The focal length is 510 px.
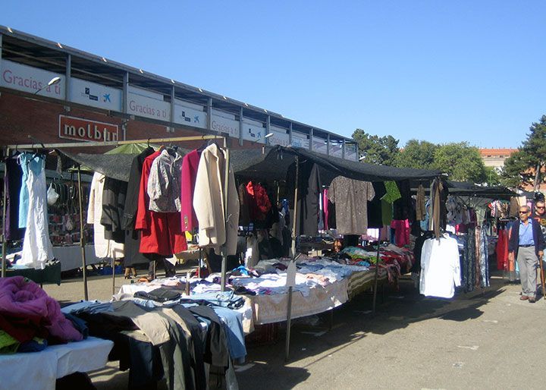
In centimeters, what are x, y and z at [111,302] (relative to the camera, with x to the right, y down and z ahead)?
(-143, 95, 452)

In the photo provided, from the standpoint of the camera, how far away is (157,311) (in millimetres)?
4180

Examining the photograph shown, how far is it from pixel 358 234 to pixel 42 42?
675 inches

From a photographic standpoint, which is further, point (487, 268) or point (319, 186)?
point (487, 268)

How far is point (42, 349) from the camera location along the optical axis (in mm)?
3219

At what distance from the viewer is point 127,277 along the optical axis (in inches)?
517

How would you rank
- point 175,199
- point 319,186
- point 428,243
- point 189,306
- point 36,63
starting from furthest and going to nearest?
point 36,63 → point 428,243 → point 319,186 → point 175,199 → point 189,306

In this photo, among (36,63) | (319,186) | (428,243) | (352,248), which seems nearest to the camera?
(319,186)

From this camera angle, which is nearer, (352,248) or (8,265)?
(8,265)

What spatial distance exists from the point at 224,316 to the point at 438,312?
5916 mm

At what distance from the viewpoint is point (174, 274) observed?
12.3 m

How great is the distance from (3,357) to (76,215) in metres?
12.4

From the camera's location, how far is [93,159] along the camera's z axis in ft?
21.9

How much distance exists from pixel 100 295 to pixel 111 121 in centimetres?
1408

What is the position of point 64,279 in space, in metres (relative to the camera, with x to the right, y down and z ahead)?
(-5.49, 2.22, 13.37)

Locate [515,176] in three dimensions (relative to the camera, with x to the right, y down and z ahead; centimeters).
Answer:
(2687, -206, 5641)

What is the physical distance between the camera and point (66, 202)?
11.0 m

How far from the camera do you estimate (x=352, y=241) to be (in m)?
11.7

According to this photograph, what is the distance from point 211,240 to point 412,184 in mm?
7656

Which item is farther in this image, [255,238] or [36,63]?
[36,63]

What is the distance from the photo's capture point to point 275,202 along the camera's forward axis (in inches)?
379

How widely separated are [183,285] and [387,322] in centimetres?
378

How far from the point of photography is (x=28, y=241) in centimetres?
618
